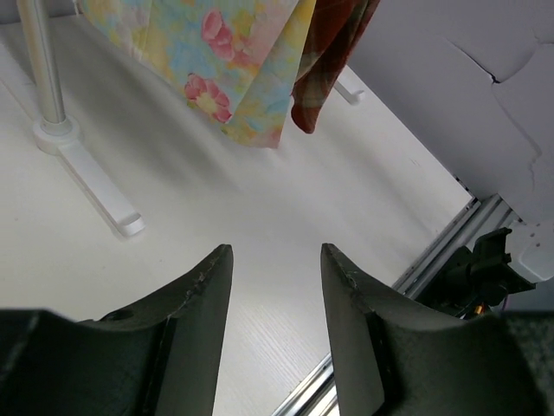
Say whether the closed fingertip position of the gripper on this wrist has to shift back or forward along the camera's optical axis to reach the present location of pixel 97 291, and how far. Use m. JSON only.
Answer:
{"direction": "forward", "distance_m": 0.251}

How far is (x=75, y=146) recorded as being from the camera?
0.457 m

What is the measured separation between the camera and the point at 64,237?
16.37 inches

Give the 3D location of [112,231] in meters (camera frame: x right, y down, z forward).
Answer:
(-0.216, 0.032, 0.438)

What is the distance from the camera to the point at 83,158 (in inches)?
17.88

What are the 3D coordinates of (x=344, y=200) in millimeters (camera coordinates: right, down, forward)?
(116, -12, 596)

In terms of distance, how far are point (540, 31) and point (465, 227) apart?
0.363 m

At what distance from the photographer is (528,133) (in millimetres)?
659

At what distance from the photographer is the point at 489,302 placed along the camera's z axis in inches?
19.16

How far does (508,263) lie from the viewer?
0.448m

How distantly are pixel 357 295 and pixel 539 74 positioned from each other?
0.735 metres

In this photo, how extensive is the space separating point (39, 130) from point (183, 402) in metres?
0.488

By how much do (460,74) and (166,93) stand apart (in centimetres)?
58.7

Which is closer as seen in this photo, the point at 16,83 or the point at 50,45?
the point at 50,45

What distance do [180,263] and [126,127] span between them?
0.231 m

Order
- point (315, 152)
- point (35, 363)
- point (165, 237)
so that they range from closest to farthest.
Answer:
point (35, 363), point (165, 237), point (315, 152)

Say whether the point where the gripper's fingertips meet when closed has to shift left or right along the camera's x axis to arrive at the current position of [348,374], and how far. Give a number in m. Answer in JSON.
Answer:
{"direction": "right", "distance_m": 0.021}

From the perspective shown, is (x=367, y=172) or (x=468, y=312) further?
(x=367, y=172)

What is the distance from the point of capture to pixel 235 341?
426mm

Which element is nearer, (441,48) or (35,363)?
(35,363)

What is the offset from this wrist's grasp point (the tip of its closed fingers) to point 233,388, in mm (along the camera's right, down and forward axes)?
(-52, 200, 252)

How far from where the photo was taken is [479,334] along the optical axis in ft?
0.126

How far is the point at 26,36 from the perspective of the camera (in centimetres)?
34.2

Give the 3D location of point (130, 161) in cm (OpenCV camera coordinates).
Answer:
(-21.6, -6.6, 49.3)

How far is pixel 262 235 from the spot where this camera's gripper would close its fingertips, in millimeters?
361

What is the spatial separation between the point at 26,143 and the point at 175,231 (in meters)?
0.232

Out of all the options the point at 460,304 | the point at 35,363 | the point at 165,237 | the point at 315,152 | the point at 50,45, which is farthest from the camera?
the point at 315,152
